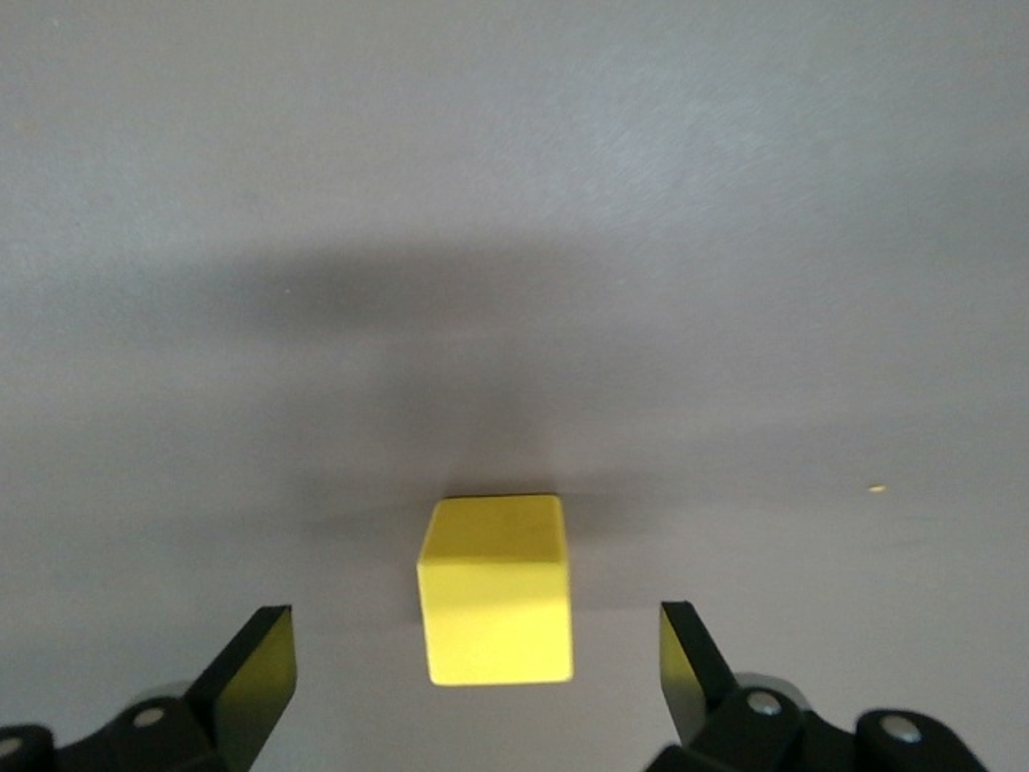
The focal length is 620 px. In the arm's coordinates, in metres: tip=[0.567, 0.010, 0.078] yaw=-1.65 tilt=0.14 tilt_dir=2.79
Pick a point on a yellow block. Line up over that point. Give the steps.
Yellow block: at (494, 554)
Where the gripper would land: (496, 486)
Error right in the picture ≈ 0.002 m
Error up in the picture ≈ -0.008 m
Picture right, in the arm's axes = (cos(yaw), sin(yaw)) = (cos(-1.65), sin(-1.65)) = (-0.079, -0.997)
Picture up, in the arm's axes = (-sin(yaw), cos(yaw)) = (0.997, -0.079)
Move = error right * picture right + error up * picture up = 0.002 * (-0.079, -0.997) + (-0.008) * (0.997, -0.079) = (-0.008, -0.001) m
Goal = tip + move = (0.567, 0.010) + (-0.008, -0.001) = (0.559, 0.009) m
Distance to move = sqrt((-0.008)^2 + (-0.001)^2) = 0.008 m
Lined up to begin with (within 0.02 m)? 0.008 < 0.02, so yes
